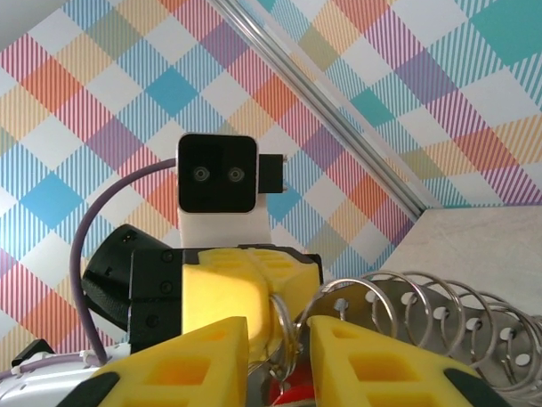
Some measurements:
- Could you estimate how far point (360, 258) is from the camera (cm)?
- 90.6 centimetres
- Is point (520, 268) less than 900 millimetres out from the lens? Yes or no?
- yes
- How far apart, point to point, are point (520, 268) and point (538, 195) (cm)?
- 16.6 centimetres
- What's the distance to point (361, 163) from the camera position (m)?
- 0.915 metres
